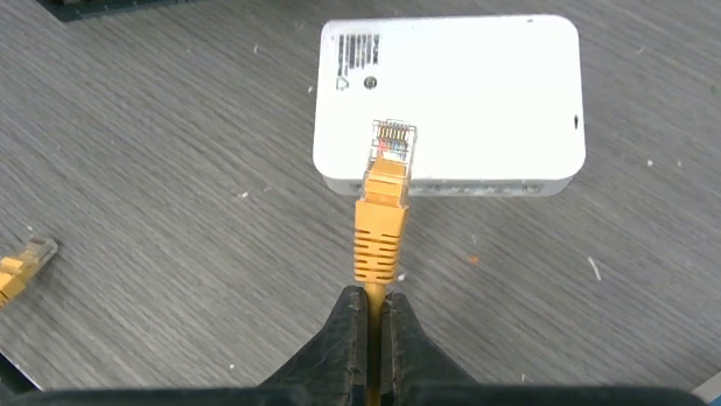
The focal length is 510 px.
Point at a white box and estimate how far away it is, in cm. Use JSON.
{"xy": [471, 85], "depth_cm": 19.6}
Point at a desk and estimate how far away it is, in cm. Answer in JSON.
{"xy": [132, 191], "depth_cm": 22.4}
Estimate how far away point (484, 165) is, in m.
0.19
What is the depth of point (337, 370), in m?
0.09
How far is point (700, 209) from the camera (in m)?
0.20
